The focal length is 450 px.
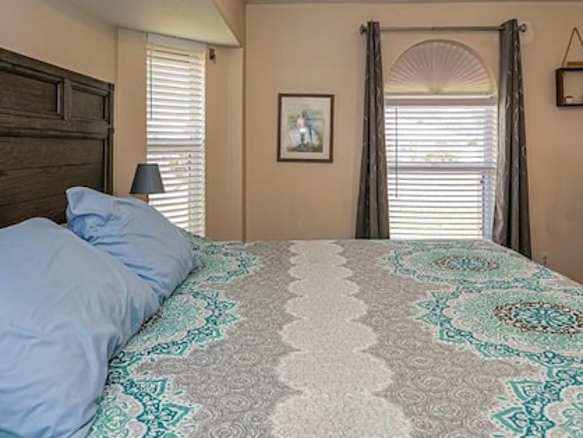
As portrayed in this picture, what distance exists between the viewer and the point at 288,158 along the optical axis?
3.83 metres

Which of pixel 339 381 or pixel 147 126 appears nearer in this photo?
pixel 339 381

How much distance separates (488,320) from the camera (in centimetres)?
143

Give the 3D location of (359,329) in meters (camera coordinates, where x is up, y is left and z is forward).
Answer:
(-0.32, -0.20, 1.37)

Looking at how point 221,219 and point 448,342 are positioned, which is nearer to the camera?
point 448,342

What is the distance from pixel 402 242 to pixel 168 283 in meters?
1.52

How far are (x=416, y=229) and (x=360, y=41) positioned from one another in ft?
5.56

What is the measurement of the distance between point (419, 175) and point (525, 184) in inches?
32.7

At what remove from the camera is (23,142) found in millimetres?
1750

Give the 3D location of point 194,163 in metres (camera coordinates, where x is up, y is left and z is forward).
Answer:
(0.44, 0.76, 3.49)

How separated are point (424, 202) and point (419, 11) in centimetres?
162

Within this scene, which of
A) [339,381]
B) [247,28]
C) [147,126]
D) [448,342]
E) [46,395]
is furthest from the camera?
[247,28]

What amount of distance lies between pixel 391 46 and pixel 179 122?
6.09ft

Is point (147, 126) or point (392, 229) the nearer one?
point (147, 126)

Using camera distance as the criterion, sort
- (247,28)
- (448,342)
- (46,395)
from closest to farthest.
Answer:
(46,395) < (448,342) < (247,28)

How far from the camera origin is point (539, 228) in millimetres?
3801

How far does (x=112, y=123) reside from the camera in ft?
8.46

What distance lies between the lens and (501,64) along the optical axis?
3545 millimetres

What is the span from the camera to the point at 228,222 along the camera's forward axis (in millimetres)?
3759

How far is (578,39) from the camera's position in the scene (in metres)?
3.58

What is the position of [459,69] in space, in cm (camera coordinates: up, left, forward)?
(129, -144, 374)

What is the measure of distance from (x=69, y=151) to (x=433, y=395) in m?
1.89

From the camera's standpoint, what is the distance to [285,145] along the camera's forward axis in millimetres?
3818
